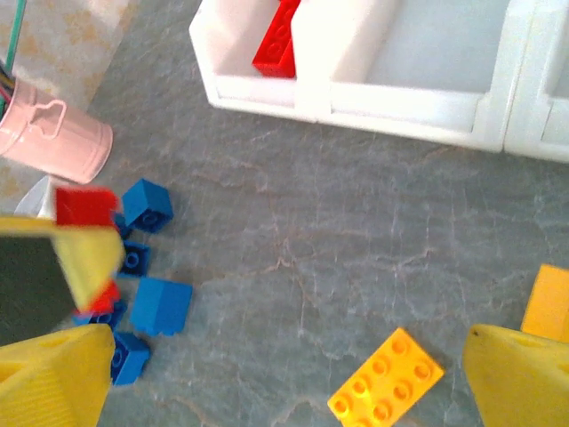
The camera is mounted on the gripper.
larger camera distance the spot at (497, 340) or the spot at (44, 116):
spot at (44, 116)
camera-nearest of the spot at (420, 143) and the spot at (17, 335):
spot at (17, 335)
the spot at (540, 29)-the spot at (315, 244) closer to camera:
spot at (540, 29)
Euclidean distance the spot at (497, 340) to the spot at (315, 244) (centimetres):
18
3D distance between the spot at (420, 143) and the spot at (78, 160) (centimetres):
40
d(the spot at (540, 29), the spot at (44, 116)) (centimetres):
45
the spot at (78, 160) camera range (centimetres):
43
